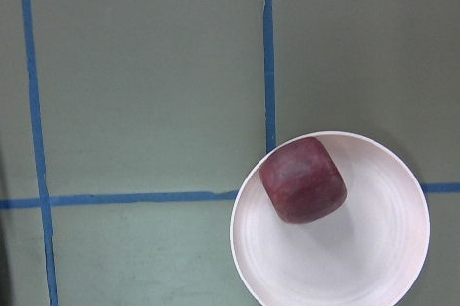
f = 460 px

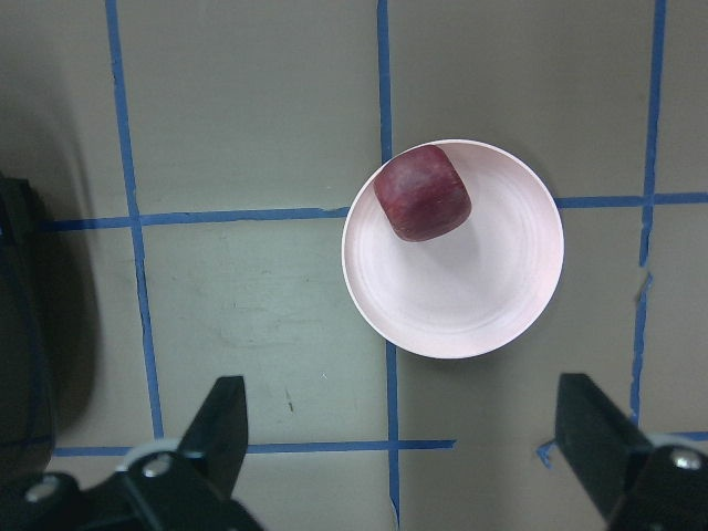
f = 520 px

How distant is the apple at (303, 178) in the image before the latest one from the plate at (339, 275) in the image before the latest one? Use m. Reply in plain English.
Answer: Roughly 0.137 m.
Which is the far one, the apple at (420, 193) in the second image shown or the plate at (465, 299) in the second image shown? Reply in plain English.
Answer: The plate is further.
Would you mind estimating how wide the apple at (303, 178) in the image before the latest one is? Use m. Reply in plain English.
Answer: It's about 0.065 m across.
